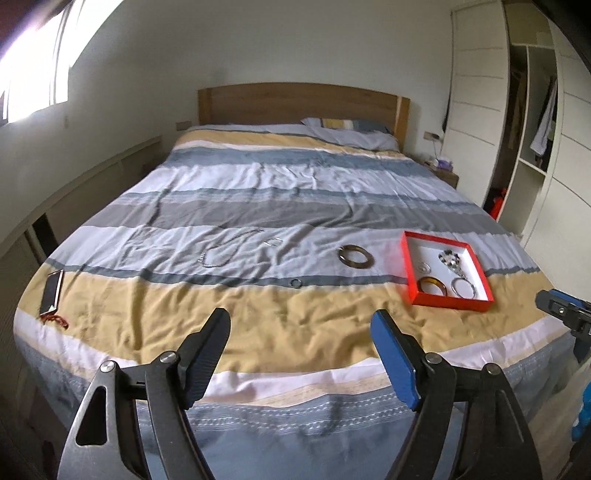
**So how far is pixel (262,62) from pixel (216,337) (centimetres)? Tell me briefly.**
Roughly 209.2 centimeters.

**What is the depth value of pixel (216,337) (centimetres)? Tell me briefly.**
I'd estimate 9.0 centimeters.

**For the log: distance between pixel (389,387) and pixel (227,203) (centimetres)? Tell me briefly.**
My estimate is 63.7 centimeters.

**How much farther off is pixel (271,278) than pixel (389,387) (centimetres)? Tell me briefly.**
I'd say 18.9 centimeters.

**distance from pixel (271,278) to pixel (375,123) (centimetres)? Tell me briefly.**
Close to 182.2 centimeters.

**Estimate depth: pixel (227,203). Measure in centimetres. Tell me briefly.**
Somewhere near 67.0 centimeters.

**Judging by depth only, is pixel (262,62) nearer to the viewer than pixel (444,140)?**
Yep.

